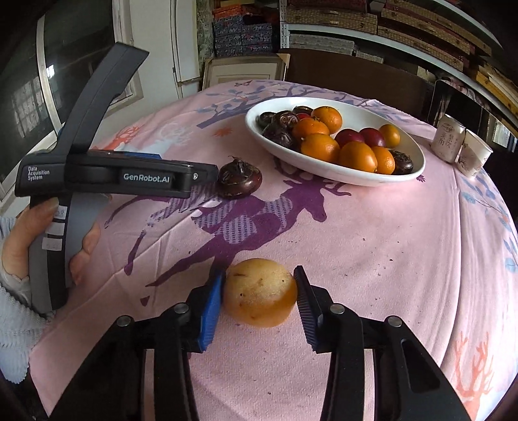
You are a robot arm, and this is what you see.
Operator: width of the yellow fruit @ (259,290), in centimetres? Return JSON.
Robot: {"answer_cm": 4.0}
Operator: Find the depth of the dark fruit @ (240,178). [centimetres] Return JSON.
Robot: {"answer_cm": 17.5}
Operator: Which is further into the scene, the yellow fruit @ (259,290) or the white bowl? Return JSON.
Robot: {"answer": "white bowl"}
